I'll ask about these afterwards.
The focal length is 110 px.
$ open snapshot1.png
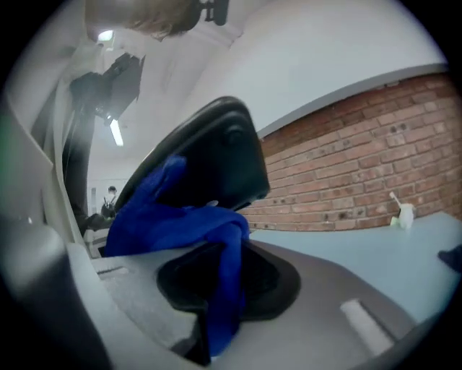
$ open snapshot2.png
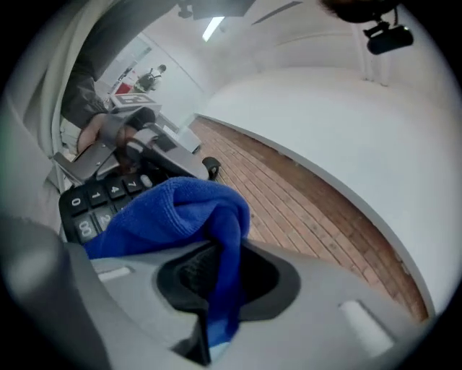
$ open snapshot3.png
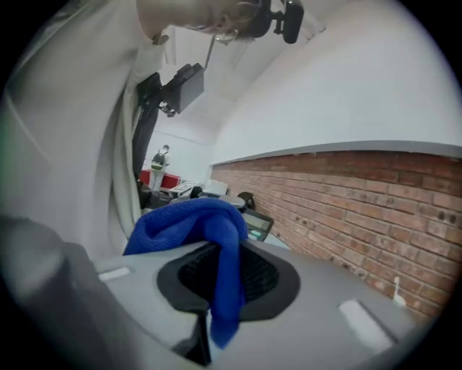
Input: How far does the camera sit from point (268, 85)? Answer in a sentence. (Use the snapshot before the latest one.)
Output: Measured from the camera, point (268, 85) is 1203mm away.
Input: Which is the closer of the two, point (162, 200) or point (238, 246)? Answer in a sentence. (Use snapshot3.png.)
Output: Of the two, point (162, 200) and point (238, 246), the one nearest the camera is point (238, 246).
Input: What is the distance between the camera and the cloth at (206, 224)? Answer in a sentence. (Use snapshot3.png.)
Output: Measured from the camera, the cloth at (206, 224) is 95mm away.
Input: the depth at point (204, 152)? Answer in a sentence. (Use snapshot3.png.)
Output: The camera is separated from point (204, 152) by 3794mm.
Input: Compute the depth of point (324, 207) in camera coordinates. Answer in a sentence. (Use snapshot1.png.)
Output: From where the picture was taken, point (324, 207) is about 490mm away.
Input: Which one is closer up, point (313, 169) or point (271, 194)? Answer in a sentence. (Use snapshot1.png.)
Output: The nearer to the camera, of point (313, 169) and point (271, 194), is point (313, 169).
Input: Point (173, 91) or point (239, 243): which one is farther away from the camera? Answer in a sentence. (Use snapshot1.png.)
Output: Comparing how far point (173, 91) and point (239, 243) are from the camera, the farther is point (173, 91).
